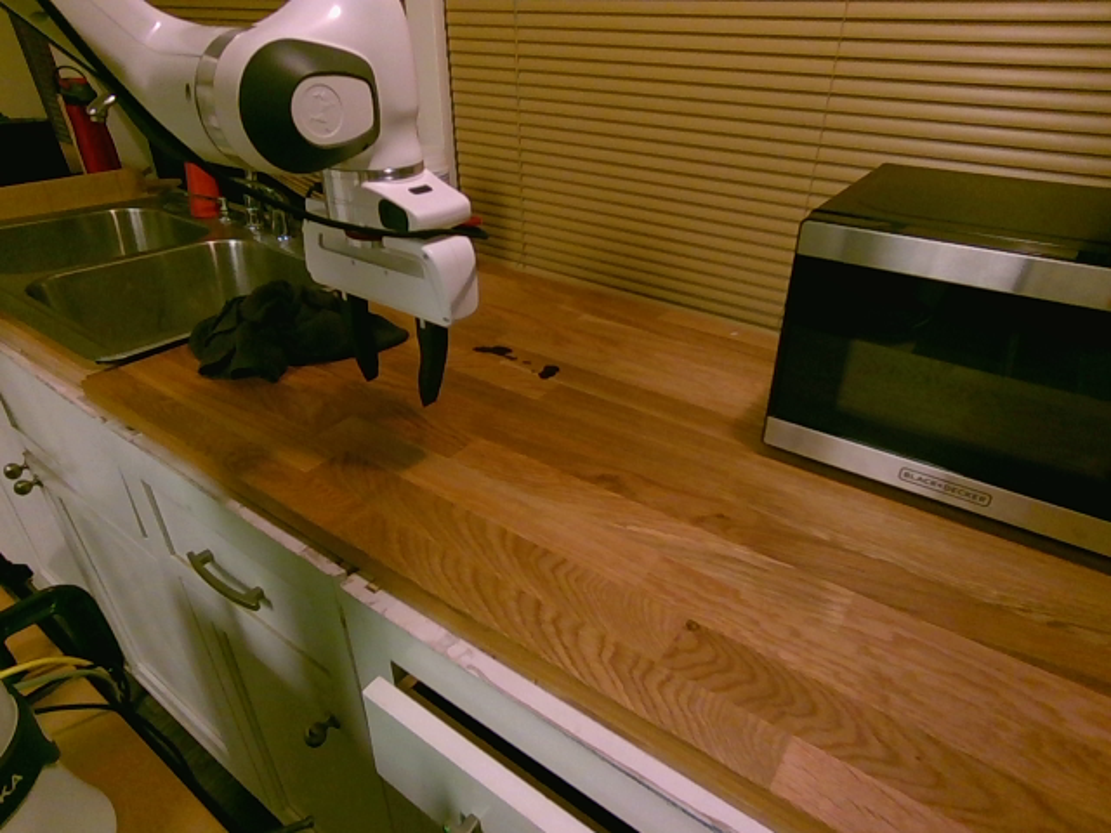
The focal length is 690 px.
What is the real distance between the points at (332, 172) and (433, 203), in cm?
8.7
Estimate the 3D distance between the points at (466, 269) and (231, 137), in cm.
19.3
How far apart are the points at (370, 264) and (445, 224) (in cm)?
9.8
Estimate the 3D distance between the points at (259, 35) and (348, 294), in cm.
25.4
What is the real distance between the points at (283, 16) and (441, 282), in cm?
20.8
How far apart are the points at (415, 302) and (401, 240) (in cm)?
5.8
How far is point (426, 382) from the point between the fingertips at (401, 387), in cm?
5.8
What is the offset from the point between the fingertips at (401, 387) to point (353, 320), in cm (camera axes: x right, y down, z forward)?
-4.4, -6.6, -1.5
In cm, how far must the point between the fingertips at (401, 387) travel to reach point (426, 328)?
10.1
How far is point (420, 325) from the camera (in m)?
0.614
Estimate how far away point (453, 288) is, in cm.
56.7
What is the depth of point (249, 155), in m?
0.476
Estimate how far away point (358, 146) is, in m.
0.506
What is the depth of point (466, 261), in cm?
57.2
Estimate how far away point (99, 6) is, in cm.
44.6
